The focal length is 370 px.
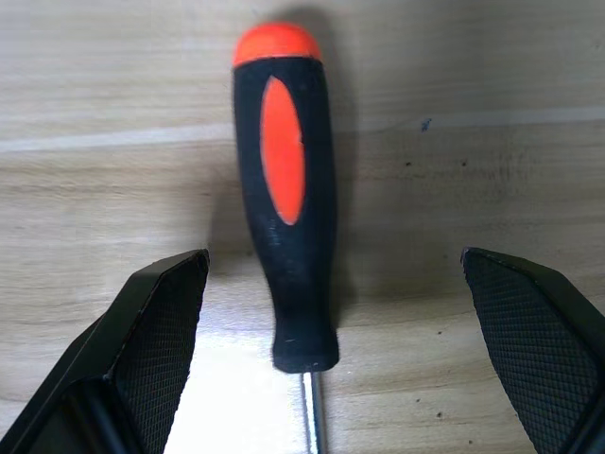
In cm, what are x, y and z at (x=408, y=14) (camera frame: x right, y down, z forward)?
(3.2, -6.3, 10.7)

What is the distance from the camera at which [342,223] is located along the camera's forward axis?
11.1 cm

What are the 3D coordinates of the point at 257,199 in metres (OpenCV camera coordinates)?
(-0.010, -0.008, 0.093)

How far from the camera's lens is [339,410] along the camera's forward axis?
0.118 m

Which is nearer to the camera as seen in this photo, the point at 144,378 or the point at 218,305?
the point at 144,378

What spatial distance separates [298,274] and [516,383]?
0.054 metres

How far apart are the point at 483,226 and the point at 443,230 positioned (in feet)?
0.042

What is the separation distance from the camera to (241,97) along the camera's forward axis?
9.2 centimetres

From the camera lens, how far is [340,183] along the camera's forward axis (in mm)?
111

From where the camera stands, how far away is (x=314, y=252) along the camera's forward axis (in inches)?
3.71

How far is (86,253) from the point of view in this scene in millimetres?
113

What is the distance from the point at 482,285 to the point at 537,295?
21 mm

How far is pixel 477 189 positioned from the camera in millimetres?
113

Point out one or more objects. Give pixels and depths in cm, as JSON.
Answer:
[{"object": "orange-and-black screwdriver", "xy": [285, 189], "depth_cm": 9.1}]

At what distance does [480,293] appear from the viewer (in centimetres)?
9.3

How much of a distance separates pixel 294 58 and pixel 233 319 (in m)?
0.075

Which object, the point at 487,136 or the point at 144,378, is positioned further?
the point at 487,136

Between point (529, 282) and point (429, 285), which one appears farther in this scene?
point (429, 285)
